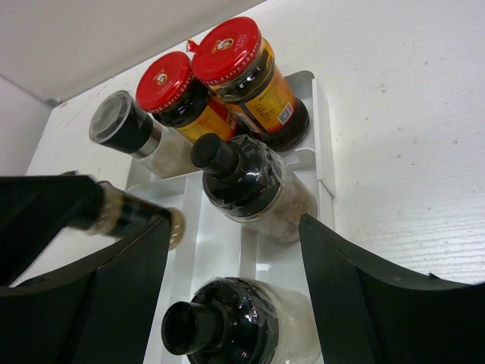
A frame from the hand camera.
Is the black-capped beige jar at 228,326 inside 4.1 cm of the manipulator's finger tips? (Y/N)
N
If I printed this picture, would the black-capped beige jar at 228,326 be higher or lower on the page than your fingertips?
lower
